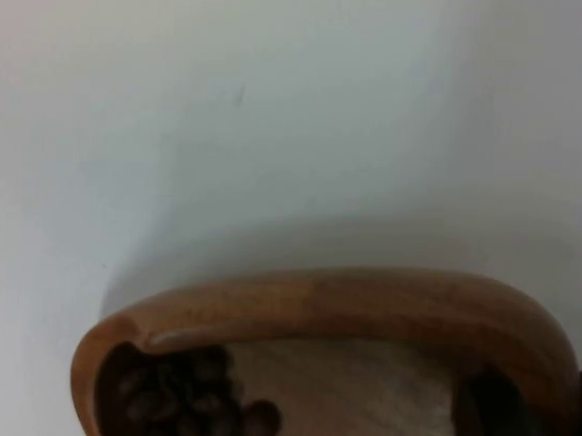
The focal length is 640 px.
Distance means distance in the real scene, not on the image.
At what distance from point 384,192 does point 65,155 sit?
0.066m

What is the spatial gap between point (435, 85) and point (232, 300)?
0.060 metres

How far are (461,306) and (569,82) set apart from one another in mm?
56

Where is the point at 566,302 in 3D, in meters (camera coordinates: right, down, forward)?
(0.055, 0.017, 0.128)

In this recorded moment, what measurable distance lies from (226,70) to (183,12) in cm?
1.4

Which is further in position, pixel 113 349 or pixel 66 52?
pixel 66 52

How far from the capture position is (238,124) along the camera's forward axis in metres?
0.132

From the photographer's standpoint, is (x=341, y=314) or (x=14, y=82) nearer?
(x=341, y=314)

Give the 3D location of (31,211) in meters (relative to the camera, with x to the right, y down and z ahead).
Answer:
(-0.055, -0.001, 0.137)

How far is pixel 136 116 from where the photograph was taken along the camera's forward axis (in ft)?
0.439

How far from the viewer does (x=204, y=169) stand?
133 mm

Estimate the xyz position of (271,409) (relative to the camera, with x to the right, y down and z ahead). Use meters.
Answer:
(-0.004, 0.037, 0.122)

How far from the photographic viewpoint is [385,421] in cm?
11.9

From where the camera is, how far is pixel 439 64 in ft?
0.418

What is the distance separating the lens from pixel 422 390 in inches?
4.54

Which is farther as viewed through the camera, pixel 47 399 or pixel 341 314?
pixel 47 399

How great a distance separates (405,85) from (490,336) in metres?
0.054

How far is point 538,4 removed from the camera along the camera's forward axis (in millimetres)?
125

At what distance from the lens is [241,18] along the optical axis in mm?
130

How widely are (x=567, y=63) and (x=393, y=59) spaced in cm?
3.3

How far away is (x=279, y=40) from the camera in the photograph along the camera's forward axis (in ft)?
0.427
